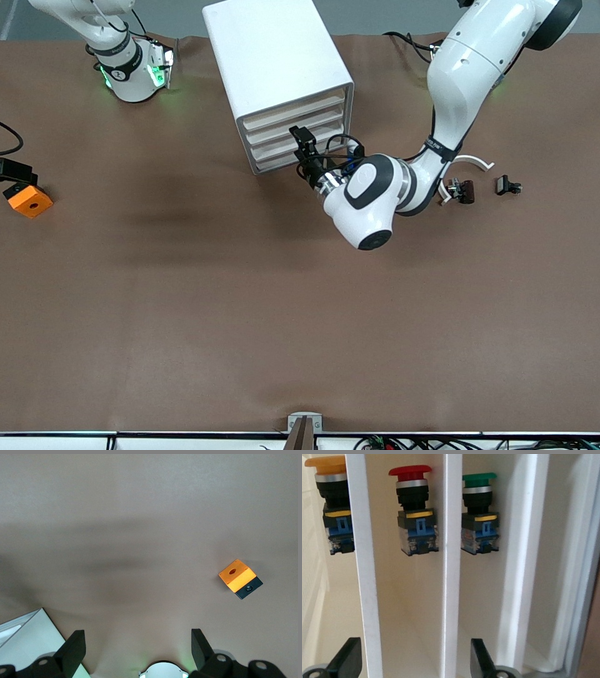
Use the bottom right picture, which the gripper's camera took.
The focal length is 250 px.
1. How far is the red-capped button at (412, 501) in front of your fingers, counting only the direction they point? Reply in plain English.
Counting only the direction the gripper points, the red-capped button at (412, 501) is ahead of the jaw tips by 6.6 centimetres.
